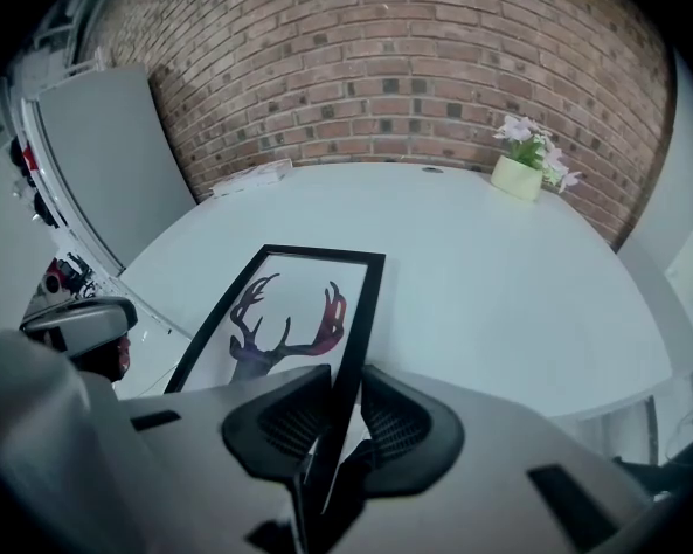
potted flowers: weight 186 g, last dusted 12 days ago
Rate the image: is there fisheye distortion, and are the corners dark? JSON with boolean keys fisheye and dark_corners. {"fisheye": true, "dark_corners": true}
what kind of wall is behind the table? a brick wall
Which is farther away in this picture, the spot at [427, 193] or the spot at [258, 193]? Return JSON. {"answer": "spot at [258, 193]"}
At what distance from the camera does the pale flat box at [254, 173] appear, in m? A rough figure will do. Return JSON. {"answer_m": 0.48}
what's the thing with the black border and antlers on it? a framed deer picture
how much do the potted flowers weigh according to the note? 186 g
